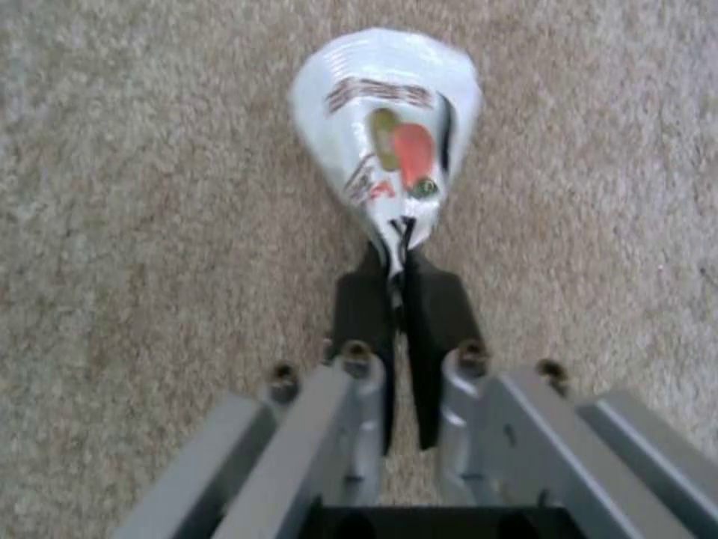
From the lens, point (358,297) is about 0.108 m away.
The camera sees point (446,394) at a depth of 0.092 m.
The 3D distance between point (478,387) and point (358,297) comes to 0.039 m.
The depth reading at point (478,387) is 0.087 m.
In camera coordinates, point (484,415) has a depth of 0.086 m.
